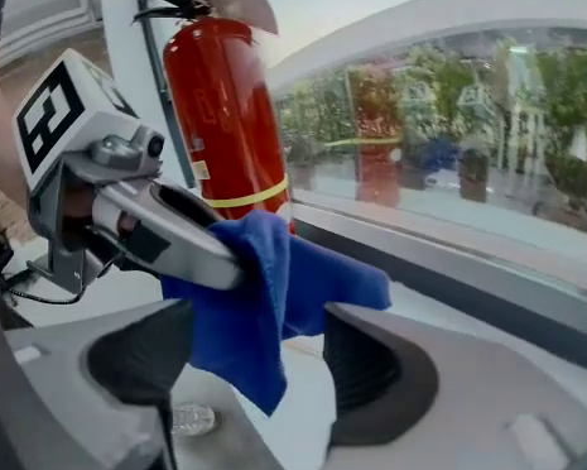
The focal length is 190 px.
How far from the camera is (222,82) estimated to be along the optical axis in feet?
0.499

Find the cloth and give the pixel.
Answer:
(260, 305)

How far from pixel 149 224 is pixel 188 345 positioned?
0.235 feet

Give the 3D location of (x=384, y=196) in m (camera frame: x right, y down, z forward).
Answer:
(0.205, -0.081, 0.414)

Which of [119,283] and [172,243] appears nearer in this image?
[172,243]

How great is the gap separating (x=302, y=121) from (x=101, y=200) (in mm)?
486

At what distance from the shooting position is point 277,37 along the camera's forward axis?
28.8 cm

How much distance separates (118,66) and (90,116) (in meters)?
1.466

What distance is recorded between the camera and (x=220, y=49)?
13.4 cm

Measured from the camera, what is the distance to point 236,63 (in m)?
0.151

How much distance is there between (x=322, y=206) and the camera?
0.494m

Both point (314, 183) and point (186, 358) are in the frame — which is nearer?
point (186, 358)

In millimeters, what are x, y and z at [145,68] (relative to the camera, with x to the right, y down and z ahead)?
(-904, -1053, 702)

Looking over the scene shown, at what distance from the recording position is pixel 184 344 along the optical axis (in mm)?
65

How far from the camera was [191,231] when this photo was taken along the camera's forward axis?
106mm

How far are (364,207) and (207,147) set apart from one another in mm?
370

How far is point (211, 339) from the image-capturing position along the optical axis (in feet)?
0.378

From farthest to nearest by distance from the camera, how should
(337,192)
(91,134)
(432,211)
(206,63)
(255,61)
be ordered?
1. (337,192)
2. (432,211)
3. (255,61)
4. (206,63)
5. (91,134)
